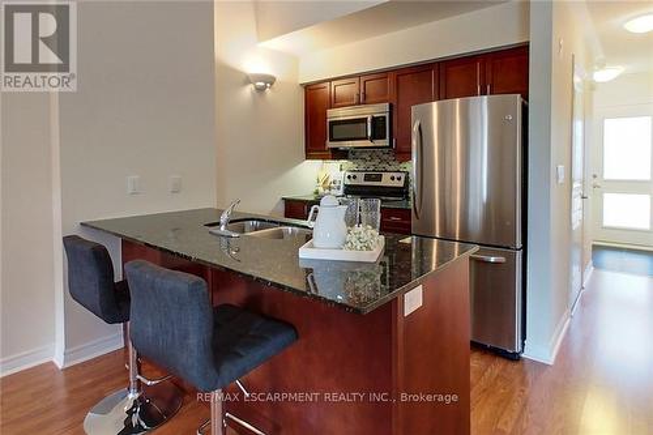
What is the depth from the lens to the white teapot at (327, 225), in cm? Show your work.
Edges: (332, 195), (327, 249)
True size across the line of sight ≈ 20.5 cm
Size in the image = √((332 − 327)² + (249 − 195)²) = 54 px
Focal length ≈ 420 px
Depth = focal length × true size ÷ size in the image = 420 × 20.5 ÷ 54 = 159.4 cm
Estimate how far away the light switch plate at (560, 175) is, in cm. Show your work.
Edges: (560, 164), (560, 184)
True size across the line of sight ≈ 13.2 cm
Size in the image = 184 − 164 = 20 px
Depth = focal length × true size ÷ size in the image = 420 × 13.2 ÷ 20 = 277.2 cm
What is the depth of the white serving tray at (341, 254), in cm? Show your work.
Edges: (298, 254), (384, 248)
True size across the line of sight ≈ 31.8 cm
Size in the image = √((384 − 298)² + (254 − 248)²) = 86 px
Depth = focal length × true size ÷ size in the image = 420 × 31.8 ÷ 86 = 155.3 cm
